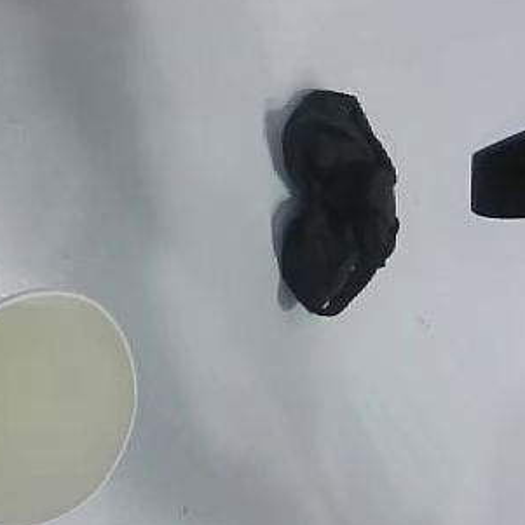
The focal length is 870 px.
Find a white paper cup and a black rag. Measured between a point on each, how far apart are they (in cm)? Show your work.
White paper cup: at (13, 391), depth ≈ 31.2 cm
Black rag: at (337, 241), depth ≈ 44.3 cm
Offset across the image ≈ 14.4 cm
Depth offset = 44.3 - 31.2 = 13.1 cm
Distance = sqrt(offset across the image^2 + depth offset^2) = sqrt(14.4^2 + 13.1^2) = 19.5 cm
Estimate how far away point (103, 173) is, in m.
0.365
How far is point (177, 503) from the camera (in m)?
0.410
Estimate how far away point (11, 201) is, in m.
0.331
